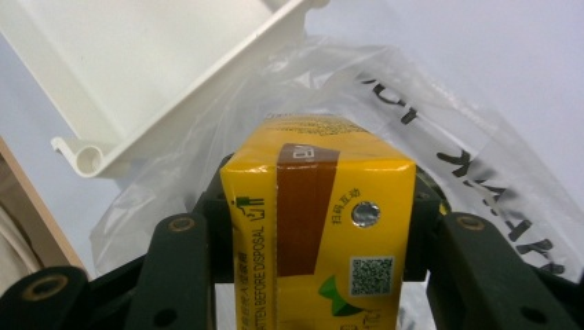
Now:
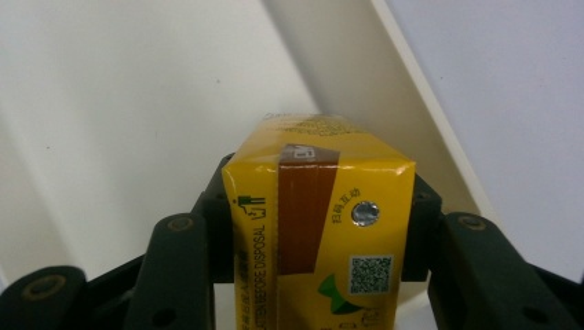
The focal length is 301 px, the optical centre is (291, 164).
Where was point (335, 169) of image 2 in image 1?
moved
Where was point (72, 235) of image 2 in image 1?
[106, 108]
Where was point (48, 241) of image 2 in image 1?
[93, 111]
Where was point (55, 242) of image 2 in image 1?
[97, 112]
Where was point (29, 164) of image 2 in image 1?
[73, 71]
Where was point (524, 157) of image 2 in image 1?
out of view
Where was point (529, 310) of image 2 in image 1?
on the gripper
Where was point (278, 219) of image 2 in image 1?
moved
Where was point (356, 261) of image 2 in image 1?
moved
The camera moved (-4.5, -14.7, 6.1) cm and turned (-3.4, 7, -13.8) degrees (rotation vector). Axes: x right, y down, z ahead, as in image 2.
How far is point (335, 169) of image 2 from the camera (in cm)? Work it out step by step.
Same point in image 1: it moved, so can't triangulate
Depth ≈ 6.8 cm
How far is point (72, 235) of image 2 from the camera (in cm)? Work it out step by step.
Same point in image 1: (106, 108)
Lens distortion: small
Corrected for the turn = (106, 108) rotated by (3.4, -7, 13.8) degrees = (71, 32)
Parallax in y = 32 - 235 = -203 px
Pixels from centre = 32 - 164 = -132 px
Depth = (focal length · move down - pixels from centre · move ahead) / parallax = (301 · (-14.7) - (-132) · 6.1) / (-203) = (-4424.7 - (-805.2)) / (-203) = -3619.5 / (-203) = 17.8 cm
